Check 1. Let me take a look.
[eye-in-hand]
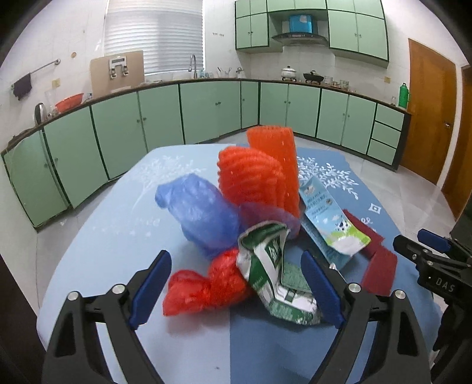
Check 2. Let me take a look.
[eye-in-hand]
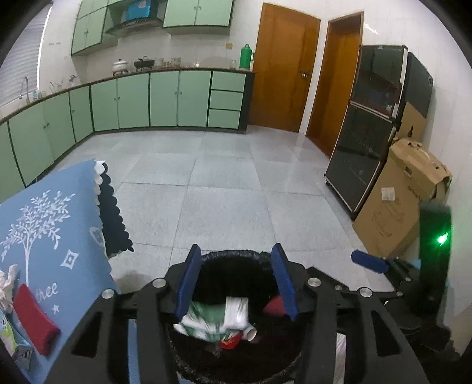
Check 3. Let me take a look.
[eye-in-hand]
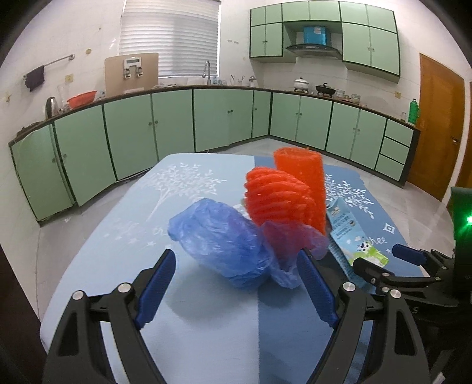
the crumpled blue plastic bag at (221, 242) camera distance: 14 centimeters.
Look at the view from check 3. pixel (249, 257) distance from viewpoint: 15 centimeters.
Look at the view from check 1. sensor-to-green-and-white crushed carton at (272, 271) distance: 15 centimeters.
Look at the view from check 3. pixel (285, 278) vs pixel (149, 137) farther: Pixel (149, 137).
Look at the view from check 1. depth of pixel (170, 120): 153 centimeters.
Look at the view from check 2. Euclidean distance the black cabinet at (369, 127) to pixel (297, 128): 185 centimeters.
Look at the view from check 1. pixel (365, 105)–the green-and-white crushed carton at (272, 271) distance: 226 centimeters.
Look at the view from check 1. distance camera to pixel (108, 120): 107 centimeters.
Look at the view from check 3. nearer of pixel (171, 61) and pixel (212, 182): Pixel (212, 182).
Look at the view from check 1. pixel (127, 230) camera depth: 24 centimeters.
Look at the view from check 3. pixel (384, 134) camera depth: 145 centimeters.
